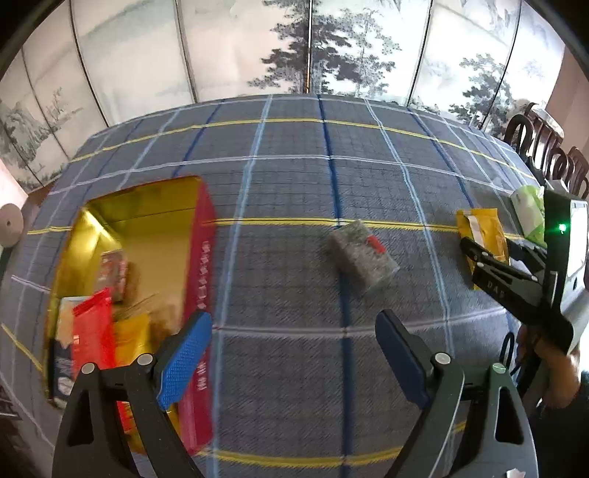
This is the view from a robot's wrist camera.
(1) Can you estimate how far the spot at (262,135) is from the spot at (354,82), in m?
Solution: 0.730m
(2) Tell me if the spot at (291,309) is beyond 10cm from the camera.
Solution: yes
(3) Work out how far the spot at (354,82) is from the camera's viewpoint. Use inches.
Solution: 28.6in
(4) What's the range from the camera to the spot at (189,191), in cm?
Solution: 20.7cm
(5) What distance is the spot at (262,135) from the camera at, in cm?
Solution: 31.2cm
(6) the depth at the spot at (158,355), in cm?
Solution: 6.8cm
